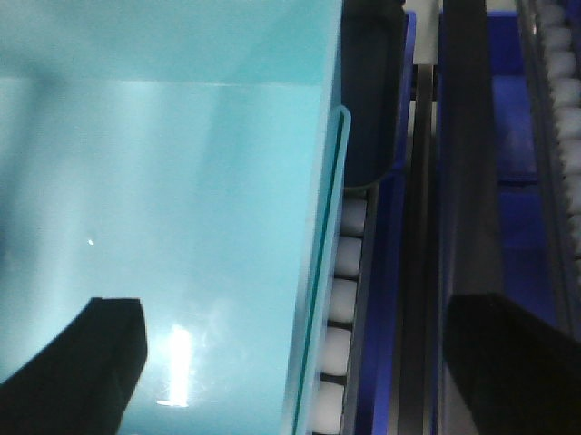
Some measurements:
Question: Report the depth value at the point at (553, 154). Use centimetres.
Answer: 34.7

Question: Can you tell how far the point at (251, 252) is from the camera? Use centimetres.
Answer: 26.8

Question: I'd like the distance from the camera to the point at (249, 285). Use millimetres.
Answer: 265

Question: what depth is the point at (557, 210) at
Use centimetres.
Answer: 32.3

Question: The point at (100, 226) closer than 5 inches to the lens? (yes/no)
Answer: No.

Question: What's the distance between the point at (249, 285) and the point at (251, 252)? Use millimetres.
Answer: 19

